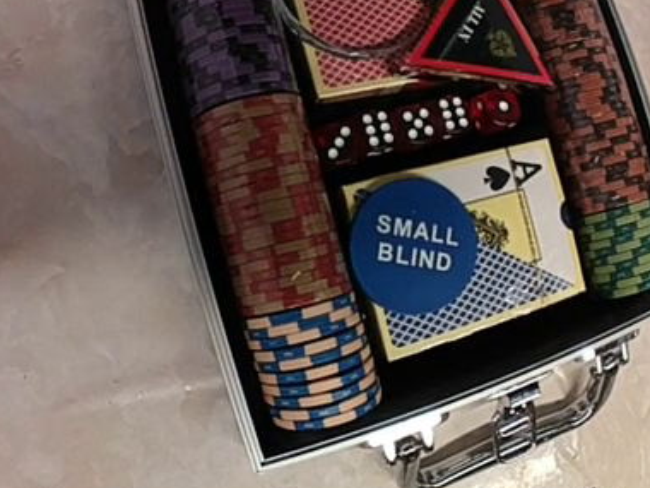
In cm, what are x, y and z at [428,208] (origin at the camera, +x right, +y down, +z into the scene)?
(3.7, -1.3, 21.4)

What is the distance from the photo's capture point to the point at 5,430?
20.2 cm

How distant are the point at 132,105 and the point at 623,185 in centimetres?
19.5

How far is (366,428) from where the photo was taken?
0.199 meters

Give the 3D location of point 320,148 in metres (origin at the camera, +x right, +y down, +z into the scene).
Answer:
(-0.001, -0.034, 0.215)

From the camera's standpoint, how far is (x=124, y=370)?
0.703ft

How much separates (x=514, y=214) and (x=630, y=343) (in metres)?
0.103

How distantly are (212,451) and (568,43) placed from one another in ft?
0.698

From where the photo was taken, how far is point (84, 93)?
21.8 centimetres

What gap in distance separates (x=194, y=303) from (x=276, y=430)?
0.192 feet

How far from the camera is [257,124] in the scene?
18.7cm

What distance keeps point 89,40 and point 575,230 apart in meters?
0.211

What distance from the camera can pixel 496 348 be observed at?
21.7 centimetres

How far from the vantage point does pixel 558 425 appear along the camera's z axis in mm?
243

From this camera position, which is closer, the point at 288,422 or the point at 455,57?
the point at 288,422

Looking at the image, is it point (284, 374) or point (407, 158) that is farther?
point (407, 158)

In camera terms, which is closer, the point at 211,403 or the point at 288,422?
the point at 288,422

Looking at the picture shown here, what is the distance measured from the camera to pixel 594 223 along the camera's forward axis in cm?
22.7

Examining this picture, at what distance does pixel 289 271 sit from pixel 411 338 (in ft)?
0.182

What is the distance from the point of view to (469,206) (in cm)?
22.1

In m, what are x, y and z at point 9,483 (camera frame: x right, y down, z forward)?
(-0.122, 0.093, 0.200)
